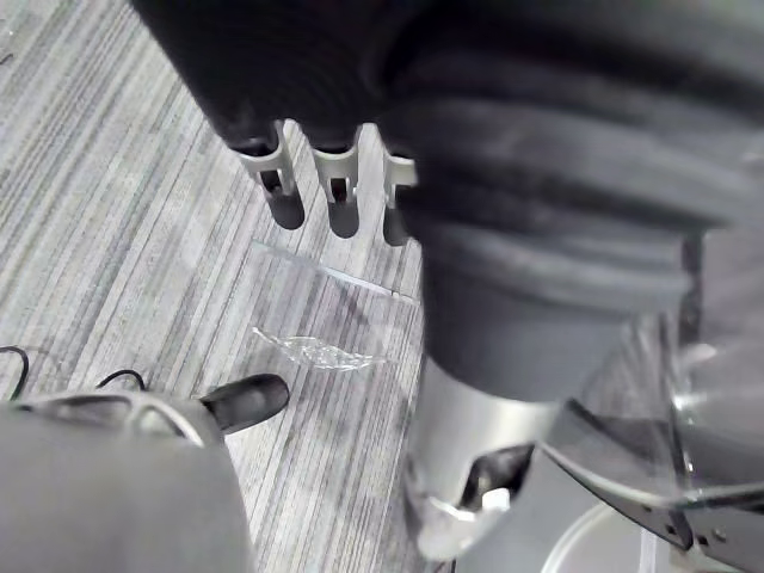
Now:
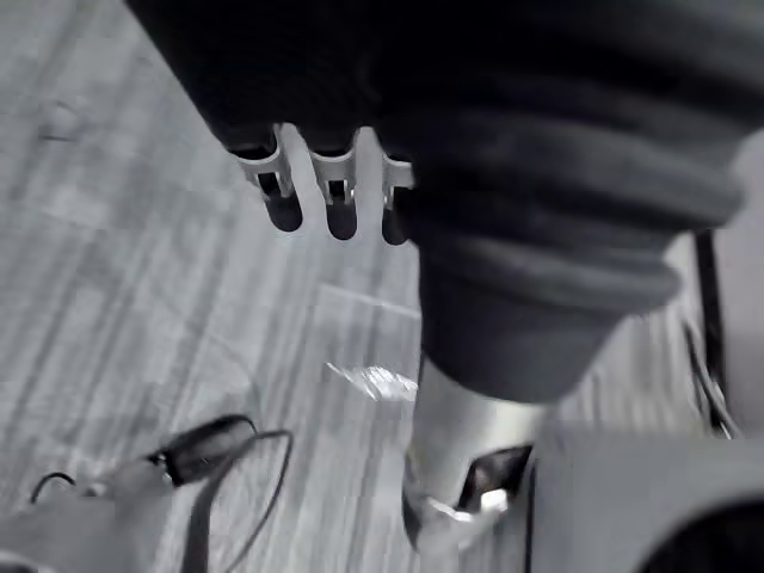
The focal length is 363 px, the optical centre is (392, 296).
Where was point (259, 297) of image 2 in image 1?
[172, 237]
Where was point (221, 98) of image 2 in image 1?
on the gripper
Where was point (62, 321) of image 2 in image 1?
out of view
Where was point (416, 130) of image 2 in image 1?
on the gripper
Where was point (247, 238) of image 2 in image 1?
[163, 171]
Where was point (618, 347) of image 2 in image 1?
hidden
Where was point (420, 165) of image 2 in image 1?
on the gripper
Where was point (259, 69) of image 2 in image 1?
on the gripper
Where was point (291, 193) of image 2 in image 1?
on the gripper
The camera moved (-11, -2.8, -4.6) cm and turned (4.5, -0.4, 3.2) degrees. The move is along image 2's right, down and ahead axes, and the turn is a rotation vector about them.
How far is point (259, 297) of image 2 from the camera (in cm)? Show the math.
Same point in image 1: (172, 237)
Lens distortion: small
Without the rotation = (172, 237) rotated by (-4.5, 0.4, -3.2) degrees = (175, 278)
Parallax in x = 175 - 259 = -84 px
Pixels from centre = 175 - 392 = -217 px
Depth = (focal length * move right - pixels from centre * move ahead) / parallax = (363 * (-11) - (-217) * (-4.6)) / (-84) = (-3993 - 998.2) / (-84) = -4991.2 / (-84) = 59.4 cm
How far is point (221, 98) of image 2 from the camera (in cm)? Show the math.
Same point in image 1: it moves with the camera, so can't triangulate
Depth: about 6.6 cm
